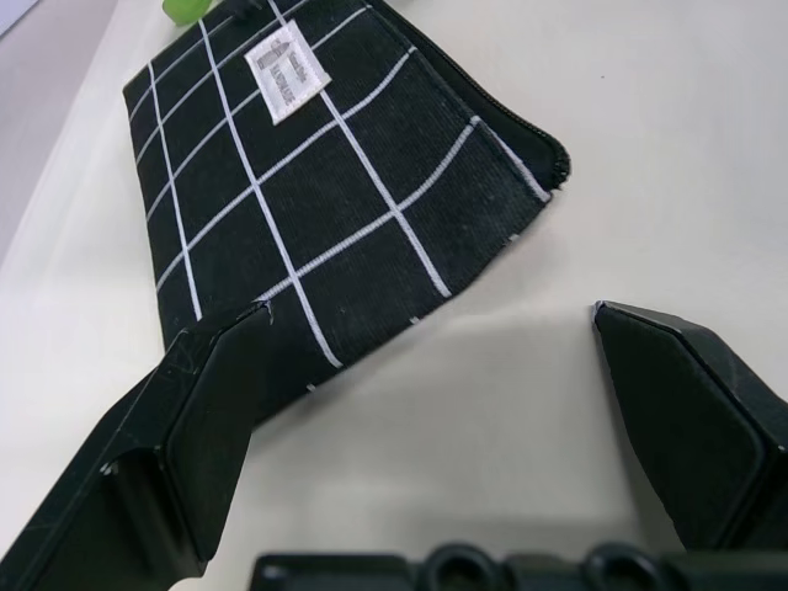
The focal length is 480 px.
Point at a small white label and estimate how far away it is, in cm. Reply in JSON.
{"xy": [285, 64], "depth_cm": 16.8}
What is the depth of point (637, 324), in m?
0.085
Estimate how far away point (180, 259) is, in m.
0.162
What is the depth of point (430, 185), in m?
0.121
